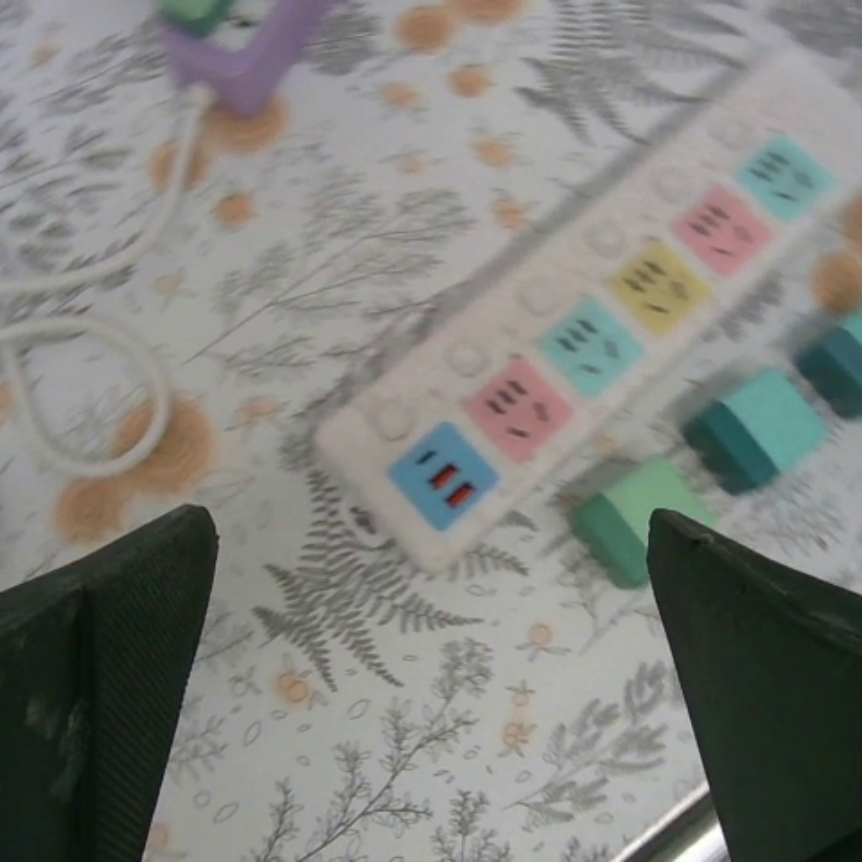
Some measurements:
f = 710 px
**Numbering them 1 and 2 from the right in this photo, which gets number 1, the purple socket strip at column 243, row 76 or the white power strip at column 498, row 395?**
the white power strip

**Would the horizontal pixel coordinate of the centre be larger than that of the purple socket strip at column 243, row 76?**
yes

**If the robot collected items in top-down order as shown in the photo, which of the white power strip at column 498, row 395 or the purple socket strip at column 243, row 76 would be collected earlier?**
the purple socket strip

